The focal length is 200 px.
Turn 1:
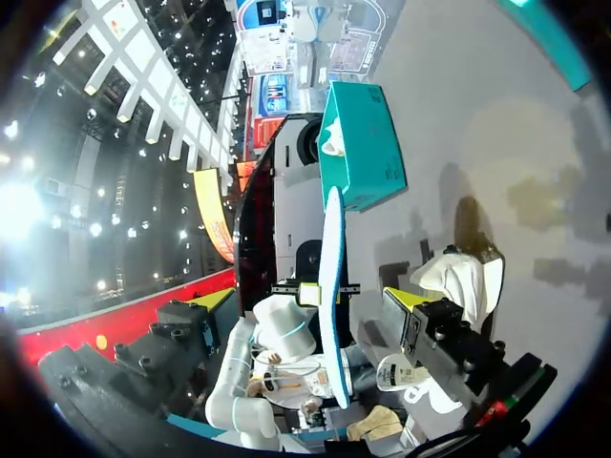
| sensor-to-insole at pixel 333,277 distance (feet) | 0.6 |
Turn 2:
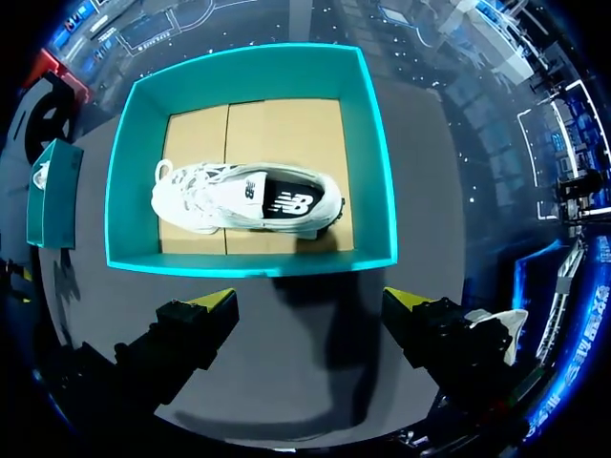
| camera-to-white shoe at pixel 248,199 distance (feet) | 0.7 |
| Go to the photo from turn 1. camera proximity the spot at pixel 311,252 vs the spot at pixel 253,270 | spot at pixel 311,252 |
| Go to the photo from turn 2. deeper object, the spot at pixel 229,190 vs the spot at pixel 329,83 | spot at pixel 329,83 |
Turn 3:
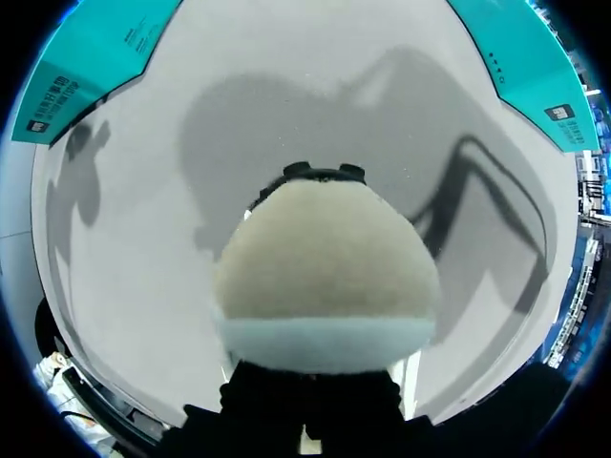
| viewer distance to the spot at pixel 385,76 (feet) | 0.4 |
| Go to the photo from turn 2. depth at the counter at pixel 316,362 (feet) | 1.0 |
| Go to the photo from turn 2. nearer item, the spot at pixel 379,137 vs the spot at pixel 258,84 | spot at pixel 379,137 |
